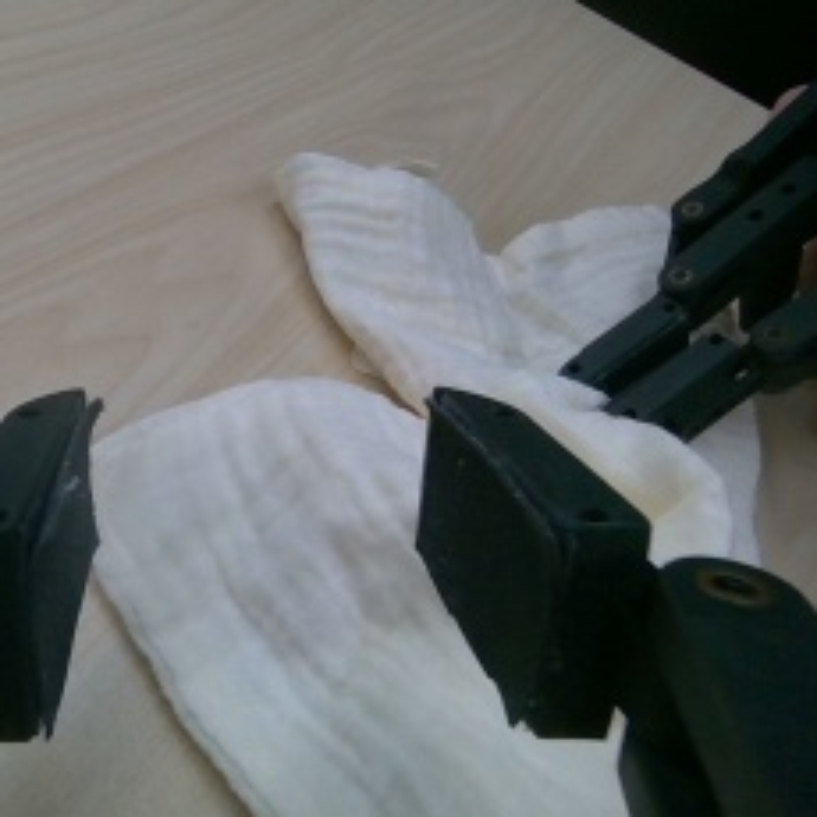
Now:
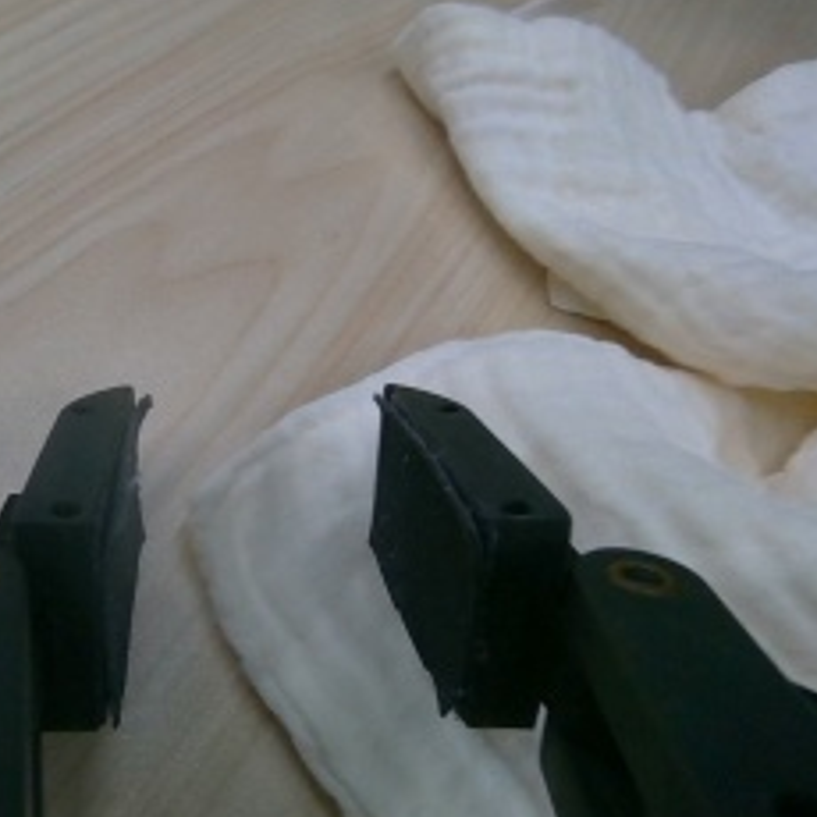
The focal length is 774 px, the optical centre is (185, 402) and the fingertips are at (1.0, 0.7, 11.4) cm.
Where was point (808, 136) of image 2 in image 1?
[552, 272]
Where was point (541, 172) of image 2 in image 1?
[360, 276]
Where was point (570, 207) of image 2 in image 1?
[377, 304]
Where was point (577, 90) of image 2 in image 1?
[396, 221]
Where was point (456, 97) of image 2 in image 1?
[309, 217]
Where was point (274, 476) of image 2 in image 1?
[130, 458]
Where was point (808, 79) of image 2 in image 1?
[554, 233]
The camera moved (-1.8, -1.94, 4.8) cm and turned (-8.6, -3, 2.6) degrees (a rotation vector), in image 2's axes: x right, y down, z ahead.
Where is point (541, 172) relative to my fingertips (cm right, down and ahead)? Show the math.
Match in image 1: (360, 276)
Lens distortion: small
Corrected for the turn = (360, 276) rotated by (8.6, 3, -2.6) degrees = (402, 141)
Shift in x = 402 − 541 = -139 px
Pixels from centre = 402 − 185 = 217 px
Depth = (focal length × move right − pixels from centre × move ahead) ÷ shift = (774 × (-1.8) − 217 × 4.8) ÷ (-139) = (-1393.2 − 1041.6) ÷ (-139) = -2434.8 ÷ (-139) = 17.5 cm
Right of the camera = (x − centre x) × depth ÷ focal length = (541 − 185) × 17.5 ÷ 774 = 8.0 cm
Down from the camera = (y − centre y) × depth ÷ focal length = (172 − 402) × 17.5 ÷ 774 = -5.2 cm
Offset = (right, down, depth) − fingertips = (8.0, -5.2, 17.5) − (1.0, 0.7, 11.4) = (7.0, -5.9, 6.1) cm
Between the fingers? no
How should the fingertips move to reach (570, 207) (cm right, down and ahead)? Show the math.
Match in image 1: (377, 304)
Lens distortion: small
Corrected for the turn = (377, 304) rotated by (8.6, 3, -2.6) degrees = (420, 170)
Shift in x = 420 − 570 = -150 px
Pixels from centre = 420 − 185 = 235 px
Depth = (focal length × move right − pixels from centre × move ahead) ÷ shift = (774 × (-1.8) − 235 × 4.8) ÷ (-150) = (-1393.2 − 1128) ÷ (-150) = -2521.2 ÷ (-150) = 16.8 cm
Right of the camera = (x − centre x) × depth ÷ focal length = (570 − 185) × 16.8 ÷ 774 = 8.4 cm
Down from the camera = (y − centre y) × depth ÷ focal length = (207 − 402) × 16.8 ÷ 774 = -4.2 cm
Offset = (right, down, depth) − fingertips = (8.4, -4.2, 16.8) − (1.0, 0.7, 11.4) = (7.4, -4.9, 5.4) cm
Between the fingers? no
